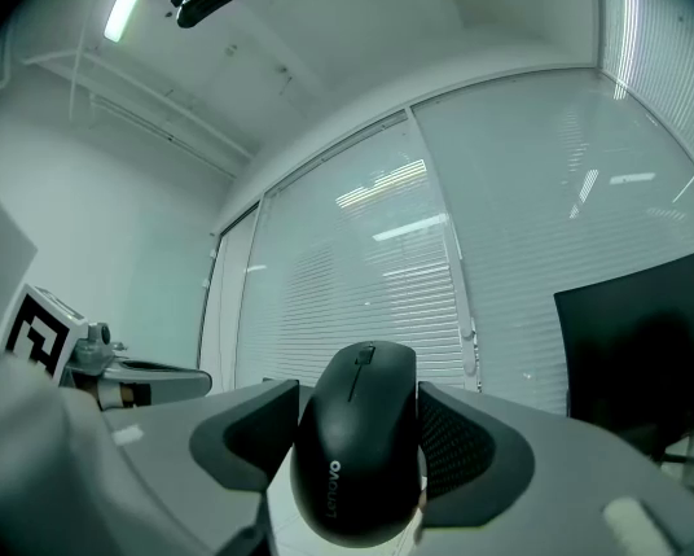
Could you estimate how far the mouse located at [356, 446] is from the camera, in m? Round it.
0.07 metres
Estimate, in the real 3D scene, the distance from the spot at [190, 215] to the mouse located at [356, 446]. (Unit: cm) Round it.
263 centimetres
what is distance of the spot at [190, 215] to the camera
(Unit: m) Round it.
1.86 metres
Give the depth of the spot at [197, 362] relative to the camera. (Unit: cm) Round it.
155 centimetres
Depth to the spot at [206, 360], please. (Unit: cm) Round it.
152 centimetres
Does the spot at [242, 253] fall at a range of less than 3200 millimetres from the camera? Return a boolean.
true
